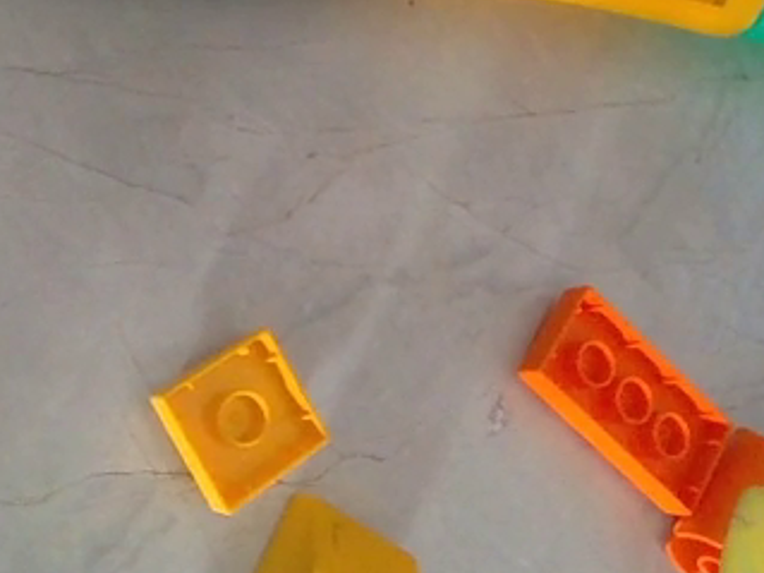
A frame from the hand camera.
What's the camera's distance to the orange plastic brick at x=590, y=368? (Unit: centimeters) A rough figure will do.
That's 27cm.
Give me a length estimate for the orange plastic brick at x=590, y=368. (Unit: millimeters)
That's around 66mm.
